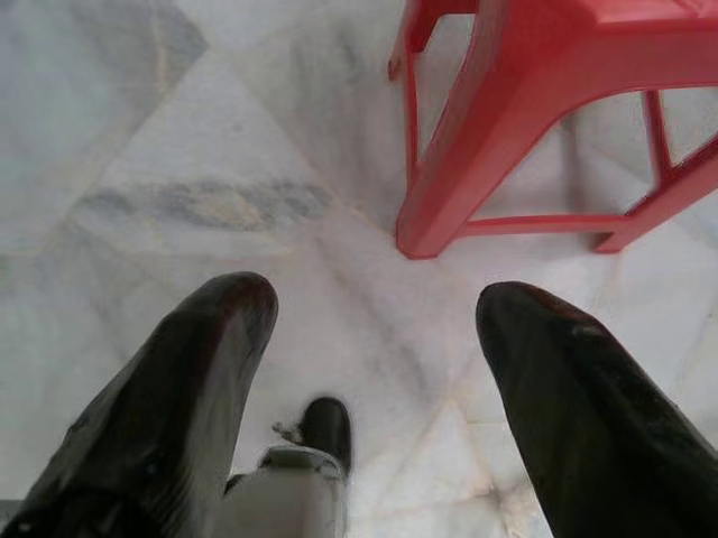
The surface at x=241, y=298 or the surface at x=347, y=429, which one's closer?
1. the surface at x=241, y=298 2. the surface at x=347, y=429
1
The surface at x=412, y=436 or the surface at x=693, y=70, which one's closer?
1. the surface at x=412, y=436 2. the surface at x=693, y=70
2
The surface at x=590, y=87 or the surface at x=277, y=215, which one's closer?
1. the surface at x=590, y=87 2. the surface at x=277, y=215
1
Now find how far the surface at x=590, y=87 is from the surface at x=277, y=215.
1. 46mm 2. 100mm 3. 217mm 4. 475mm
4
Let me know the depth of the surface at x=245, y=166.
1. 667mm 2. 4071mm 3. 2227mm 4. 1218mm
1
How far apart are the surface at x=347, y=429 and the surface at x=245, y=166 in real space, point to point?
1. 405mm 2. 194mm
1
